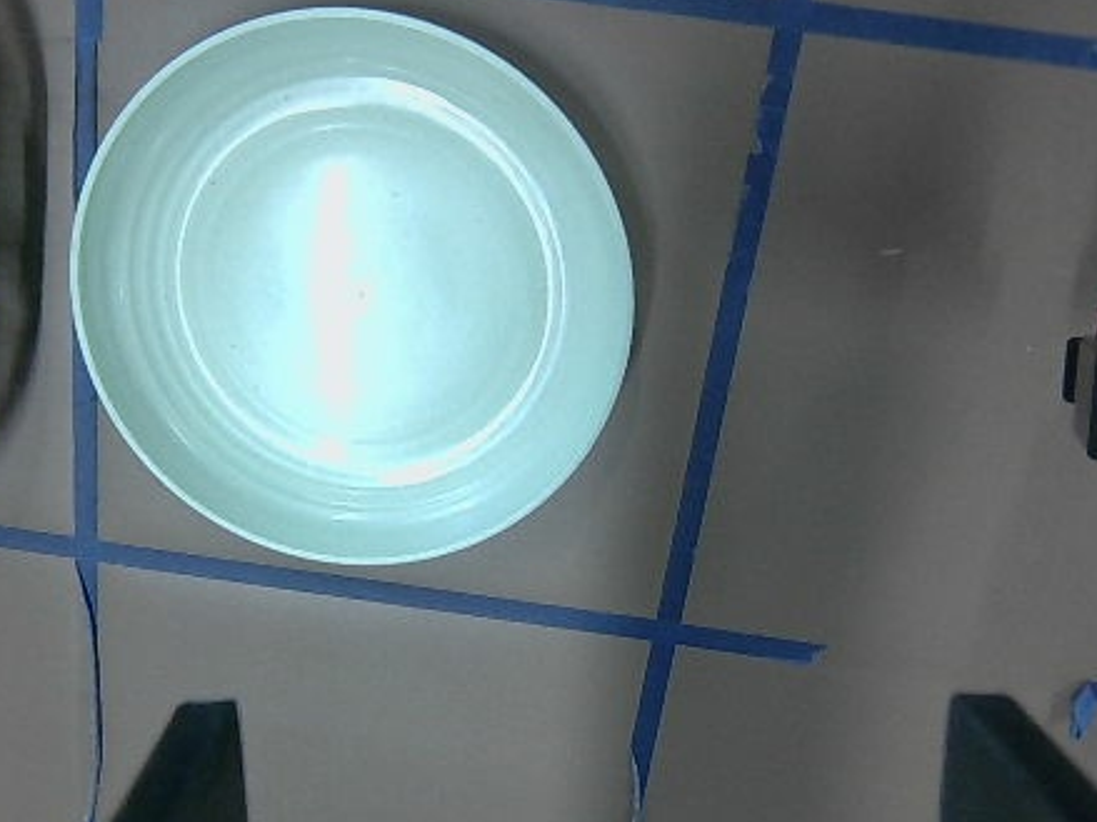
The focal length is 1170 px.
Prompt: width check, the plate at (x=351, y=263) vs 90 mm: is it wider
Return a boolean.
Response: true

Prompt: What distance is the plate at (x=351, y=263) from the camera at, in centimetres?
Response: 41.7

